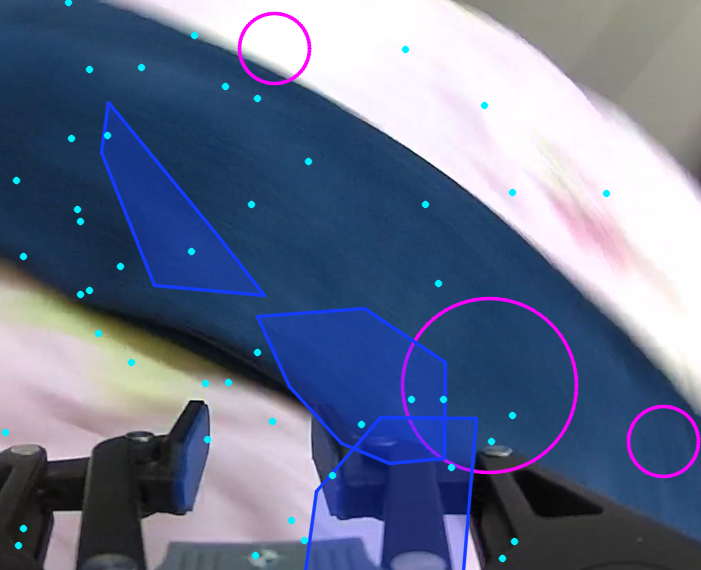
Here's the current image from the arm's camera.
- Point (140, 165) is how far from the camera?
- 9.1in
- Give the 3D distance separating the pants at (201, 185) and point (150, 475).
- 7.0in
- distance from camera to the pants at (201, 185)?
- 9.4in
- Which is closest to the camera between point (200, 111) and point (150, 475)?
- Point (150, 475)
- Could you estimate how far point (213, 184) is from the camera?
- 9.5in
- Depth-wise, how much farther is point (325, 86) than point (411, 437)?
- 4.9in
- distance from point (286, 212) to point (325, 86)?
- 5.5in
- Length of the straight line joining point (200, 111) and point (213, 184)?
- 2.2in
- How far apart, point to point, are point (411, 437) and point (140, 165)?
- 6.9in
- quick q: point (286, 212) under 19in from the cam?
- Yes
